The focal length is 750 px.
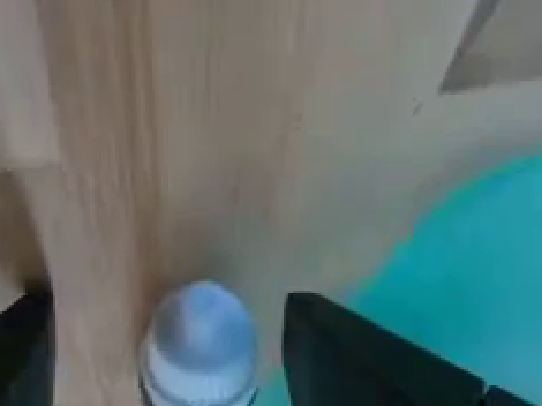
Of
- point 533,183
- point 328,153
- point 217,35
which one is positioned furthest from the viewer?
point 533,183

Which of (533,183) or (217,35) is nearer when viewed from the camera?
(217,35)

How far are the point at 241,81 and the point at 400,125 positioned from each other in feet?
0.08

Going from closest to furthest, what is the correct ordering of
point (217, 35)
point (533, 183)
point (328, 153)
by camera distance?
point (217, 35) < point (328, 153) < point (533, 183)

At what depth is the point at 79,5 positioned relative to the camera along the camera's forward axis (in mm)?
66

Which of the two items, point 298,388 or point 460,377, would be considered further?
point 298,388

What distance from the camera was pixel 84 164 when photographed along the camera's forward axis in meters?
0.08

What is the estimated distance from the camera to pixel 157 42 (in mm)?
72

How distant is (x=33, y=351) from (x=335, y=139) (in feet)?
0.14

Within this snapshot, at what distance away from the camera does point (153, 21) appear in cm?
7.0

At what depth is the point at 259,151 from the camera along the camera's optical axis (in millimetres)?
92

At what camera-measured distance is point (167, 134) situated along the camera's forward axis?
0.08 metres

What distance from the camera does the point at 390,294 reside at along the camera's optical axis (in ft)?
0.42

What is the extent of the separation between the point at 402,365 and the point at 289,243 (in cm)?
3.0

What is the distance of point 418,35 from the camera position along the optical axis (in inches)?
3.30

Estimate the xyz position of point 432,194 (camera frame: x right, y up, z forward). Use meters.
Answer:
(0.022, 0.001, 0.113)

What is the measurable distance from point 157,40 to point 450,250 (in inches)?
2.60

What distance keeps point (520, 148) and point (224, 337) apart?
0.05 metres

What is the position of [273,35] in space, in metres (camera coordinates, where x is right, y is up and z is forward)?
(0.000, 0.017, 0.077)

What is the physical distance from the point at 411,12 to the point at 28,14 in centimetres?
3.9

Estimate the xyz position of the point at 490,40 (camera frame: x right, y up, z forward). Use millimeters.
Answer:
(23, 18, 88)

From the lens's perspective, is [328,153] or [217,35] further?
[328,153]

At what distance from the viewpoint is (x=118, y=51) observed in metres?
0.07
